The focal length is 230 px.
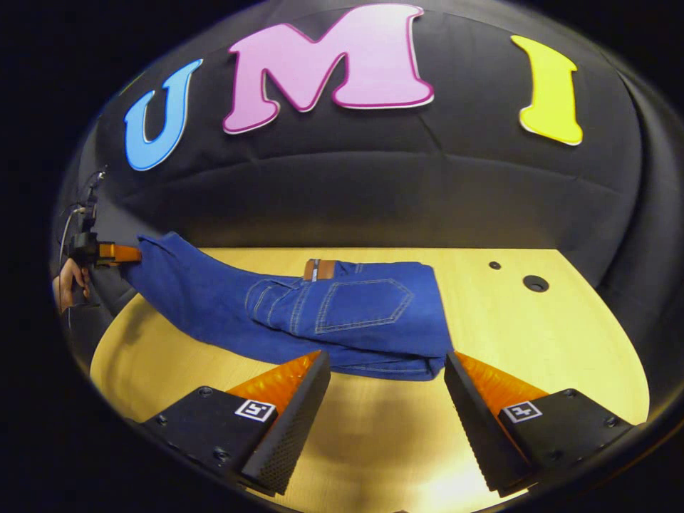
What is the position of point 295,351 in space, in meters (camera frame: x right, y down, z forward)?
(-0.069, 0.144, 0.283)

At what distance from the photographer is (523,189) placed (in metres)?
0.300

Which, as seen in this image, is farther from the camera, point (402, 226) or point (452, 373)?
point (402, 226)

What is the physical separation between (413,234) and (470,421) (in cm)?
39.5

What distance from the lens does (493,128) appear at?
25.0cm

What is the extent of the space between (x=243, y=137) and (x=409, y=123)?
11.50 inches

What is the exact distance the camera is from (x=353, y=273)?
0.375 meters

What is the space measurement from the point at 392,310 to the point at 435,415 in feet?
0.524

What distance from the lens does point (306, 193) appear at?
40.7 cm

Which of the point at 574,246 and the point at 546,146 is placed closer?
the point at 546,146

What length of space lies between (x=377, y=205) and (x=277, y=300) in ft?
0.822

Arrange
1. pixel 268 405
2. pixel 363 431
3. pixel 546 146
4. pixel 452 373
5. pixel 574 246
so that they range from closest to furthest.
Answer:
pixel 268 405 < pixel 452 373 < pixel 363 431 < pixel 546 146 < pixel 574 246

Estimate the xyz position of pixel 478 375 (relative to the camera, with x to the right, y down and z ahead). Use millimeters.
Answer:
(72, 76, 94)

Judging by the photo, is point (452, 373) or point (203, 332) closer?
point (452, 373)

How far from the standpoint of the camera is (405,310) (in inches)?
10.89

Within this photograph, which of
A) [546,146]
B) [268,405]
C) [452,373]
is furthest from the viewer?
[546,146]

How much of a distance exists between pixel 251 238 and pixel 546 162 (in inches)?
25.76

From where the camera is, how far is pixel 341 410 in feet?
0.655

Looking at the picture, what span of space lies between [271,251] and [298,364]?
43.6cm

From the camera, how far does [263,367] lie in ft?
0.886

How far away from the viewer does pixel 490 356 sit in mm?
213

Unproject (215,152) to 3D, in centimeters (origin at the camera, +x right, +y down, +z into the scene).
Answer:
(-26.9, -23.4, 36.7)

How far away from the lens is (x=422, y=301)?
11.22 inches
